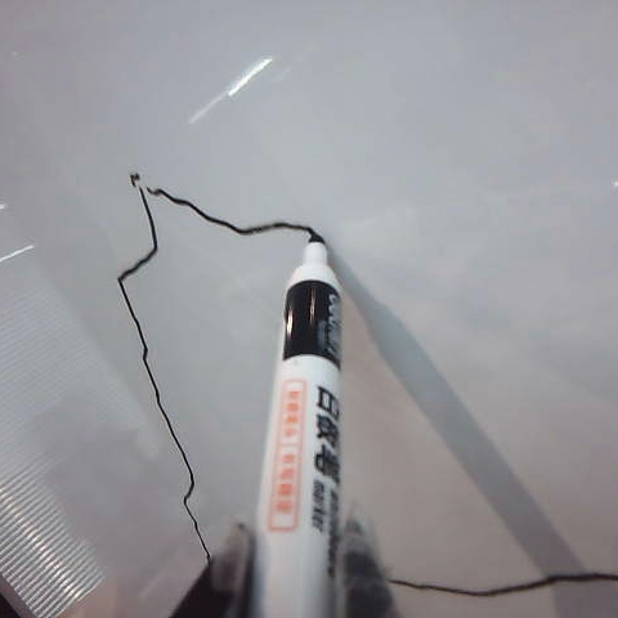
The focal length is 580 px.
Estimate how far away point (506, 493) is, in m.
0.194
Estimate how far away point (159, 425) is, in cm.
30.8
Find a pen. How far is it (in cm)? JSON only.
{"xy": [303, 425], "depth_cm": 10.9}
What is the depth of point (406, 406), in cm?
19.9
